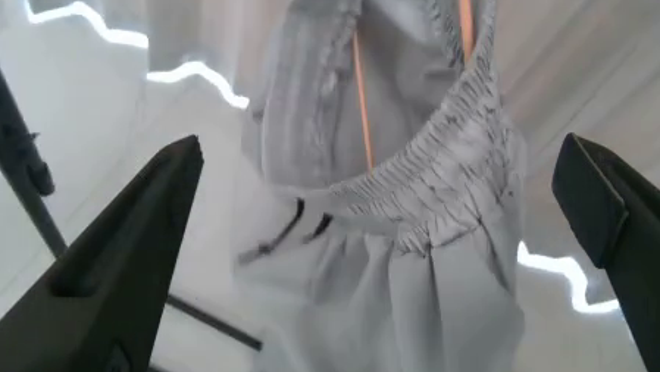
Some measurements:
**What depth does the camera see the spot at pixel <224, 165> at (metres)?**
1.25 metres.

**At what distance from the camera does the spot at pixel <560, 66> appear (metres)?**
0.88 metres.

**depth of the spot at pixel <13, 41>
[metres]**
1.26 metres.

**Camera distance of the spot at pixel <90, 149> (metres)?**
1.18 metres.

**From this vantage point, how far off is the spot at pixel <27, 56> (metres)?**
1.25 metres.

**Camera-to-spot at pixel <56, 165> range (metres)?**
1.14 metres.

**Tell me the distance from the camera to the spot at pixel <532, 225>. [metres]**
1.28 metres.

